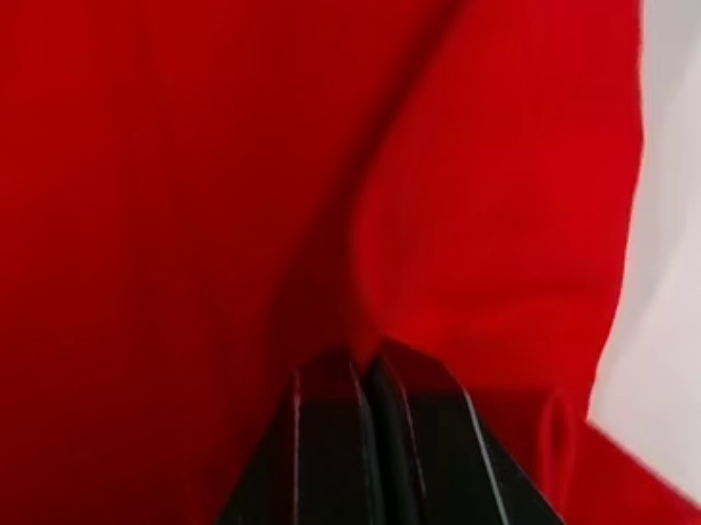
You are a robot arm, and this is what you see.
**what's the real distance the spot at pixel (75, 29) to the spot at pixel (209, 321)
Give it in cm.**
Roughly 5.5 centimetres.

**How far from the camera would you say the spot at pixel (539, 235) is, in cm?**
Looks like 11.1 centimetres.

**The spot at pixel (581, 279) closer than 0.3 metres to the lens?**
Yes

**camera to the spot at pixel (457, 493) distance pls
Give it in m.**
Looks like 0.063 metres.

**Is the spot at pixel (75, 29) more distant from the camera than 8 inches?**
No

